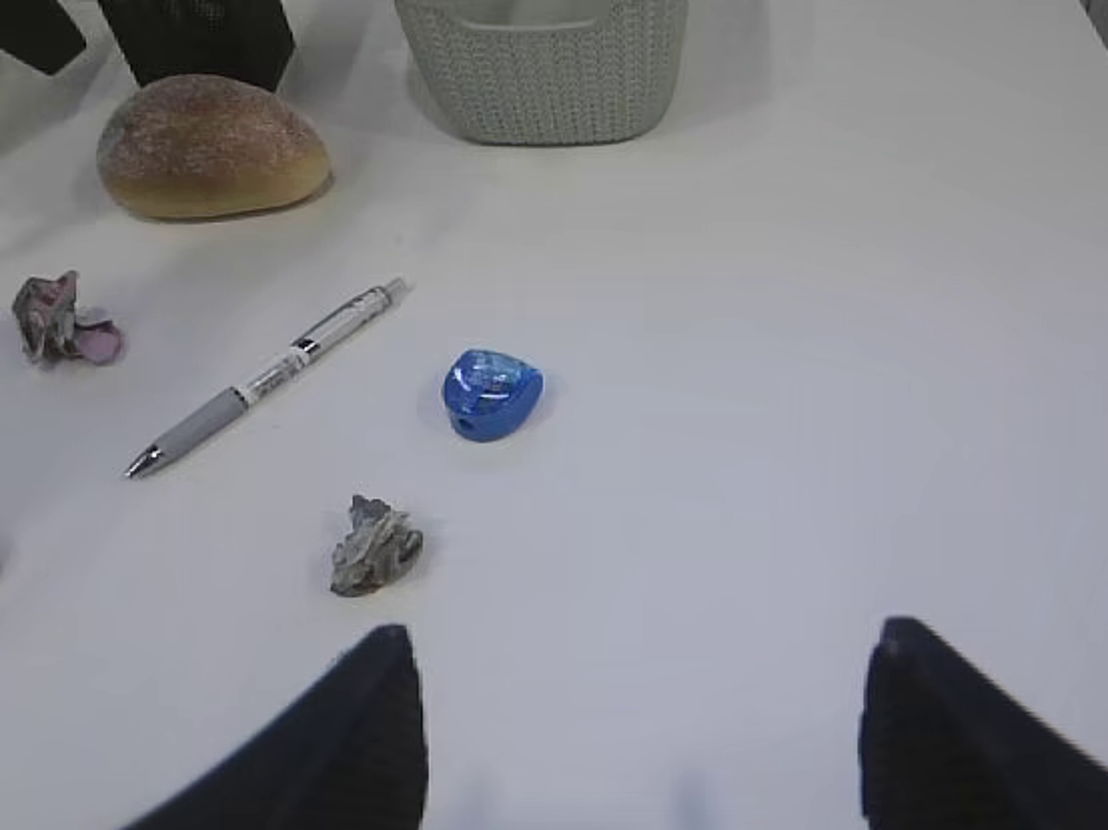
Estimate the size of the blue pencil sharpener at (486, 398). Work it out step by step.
Real span: about 4.0 cm
Opposite edges: (467, 438), (508, 356)
Span in pixels = sqrt((508 - 467)^2 + (438 - 356)^2) = 92 px
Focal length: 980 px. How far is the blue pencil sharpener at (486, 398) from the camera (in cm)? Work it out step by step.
Depth = focal length * real span / span in pixels = 980 * 4.0 / 92 = 42.6 cm
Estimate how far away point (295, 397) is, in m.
0.440
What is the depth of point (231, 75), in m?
0.571
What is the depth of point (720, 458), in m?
0.405
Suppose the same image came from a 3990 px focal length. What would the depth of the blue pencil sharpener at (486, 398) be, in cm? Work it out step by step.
Depth = focal length * real span / span in pixels = 3990 * 4.0 / 92 = 173.5 cm
